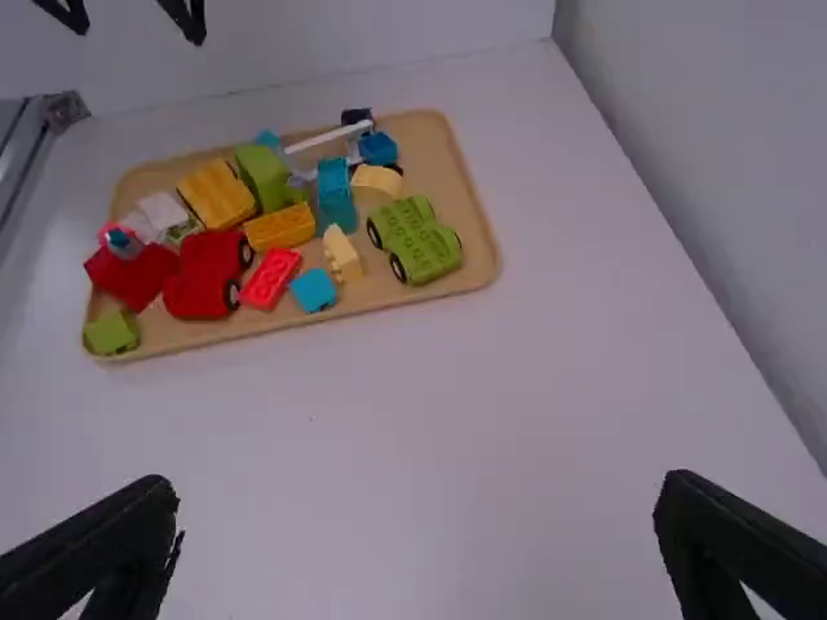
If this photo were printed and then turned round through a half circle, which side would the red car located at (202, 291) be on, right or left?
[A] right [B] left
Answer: A
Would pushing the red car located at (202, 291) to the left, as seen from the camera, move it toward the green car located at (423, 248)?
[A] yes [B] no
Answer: B
